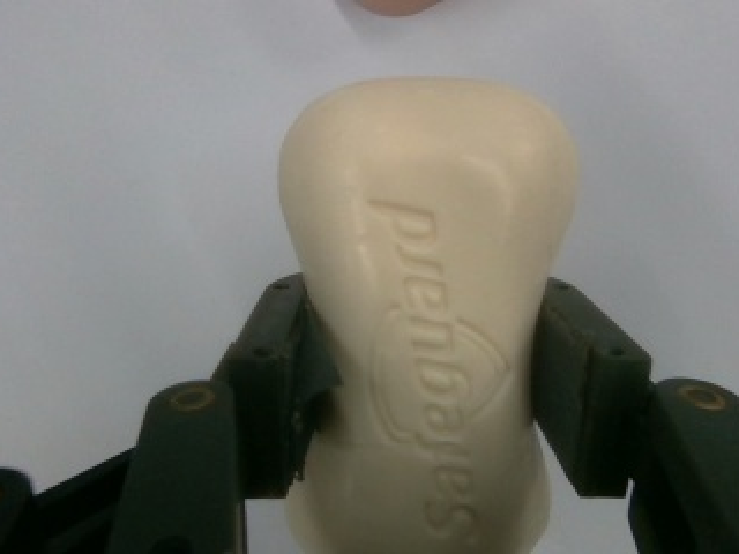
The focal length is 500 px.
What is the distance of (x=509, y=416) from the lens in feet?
0.27

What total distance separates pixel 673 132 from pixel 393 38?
4.56 inches

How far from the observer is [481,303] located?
0.264ft

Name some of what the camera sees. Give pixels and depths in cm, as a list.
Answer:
- cream soap bar (433, 301): 8.0 cm

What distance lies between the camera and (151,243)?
0.611ft

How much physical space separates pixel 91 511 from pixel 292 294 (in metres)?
0.04

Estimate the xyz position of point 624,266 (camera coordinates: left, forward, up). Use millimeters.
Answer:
(-97, 189, 4)

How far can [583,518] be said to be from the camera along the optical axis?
0.588ft

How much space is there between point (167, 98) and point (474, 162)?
15.7 centimetres

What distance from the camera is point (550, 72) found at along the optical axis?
0.646 ft

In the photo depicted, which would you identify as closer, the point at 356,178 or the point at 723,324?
the point at 356,178

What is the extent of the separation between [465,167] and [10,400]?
18.8cm

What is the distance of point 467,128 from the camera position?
80 millimetres

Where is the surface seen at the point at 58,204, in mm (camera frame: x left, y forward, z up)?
(116, 187, 27)

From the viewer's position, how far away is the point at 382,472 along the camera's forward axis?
0.269ft

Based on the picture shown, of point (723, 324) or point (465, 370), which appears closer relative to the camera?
point (465, 370)

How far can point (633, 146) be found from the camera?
0.636 ft

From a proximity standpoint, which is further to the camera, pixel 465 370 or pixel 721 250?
pixel 721 250
